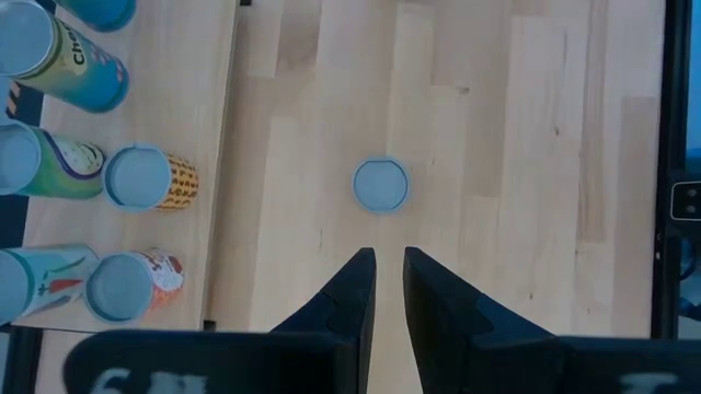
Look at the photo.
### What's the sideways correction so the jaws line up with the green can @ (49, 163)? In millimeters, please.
left 277 mm

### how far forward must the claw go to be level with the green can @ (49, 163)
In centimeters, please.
20 cm

